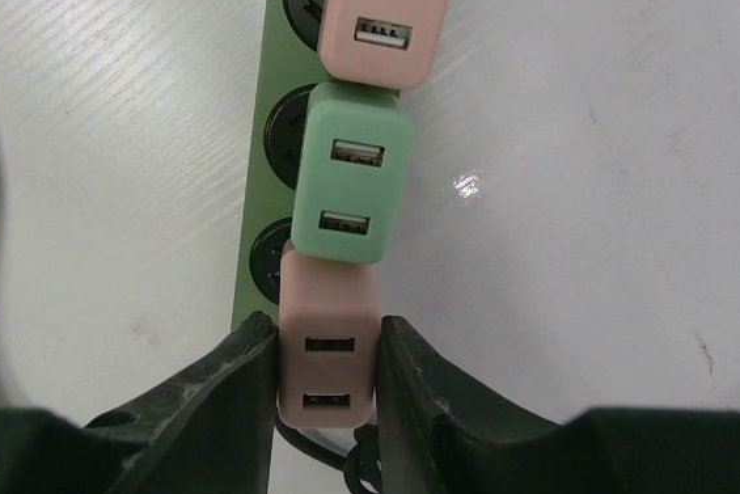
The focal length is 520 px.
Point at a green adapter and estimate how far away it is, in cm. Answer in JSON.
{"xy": [352, 182], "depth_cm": 12.1}
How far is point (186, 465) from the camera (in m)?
0.06
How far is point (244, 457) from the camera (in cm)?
9.7
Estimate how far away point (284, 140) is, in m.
0.16
